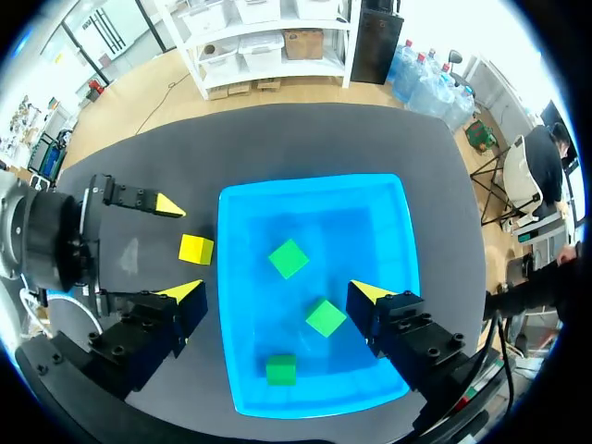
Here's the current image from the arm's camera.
Depth to point 287,48, please. (in centimetres)

That's 100.1 cm.

If you measured straight from point 264,223 to point 158,203 with a ruler, what would you get? (in centimetres)

It's about 12.1 cm.

Work out how far point 264,223 is from the camera's viewpoint. (in centimetres)

Around 22.8 cm.

How far is point 287,48 from point 178,348? (in centimetres)

roughly 155.6 cm

What's the distance to point 178,348 from the camera position? (in centimetres)

That's 6.2 cm.

Give me the range from the camera to point 158,203. (in centimetres)

It's roughly 17.0 cm from the lens.

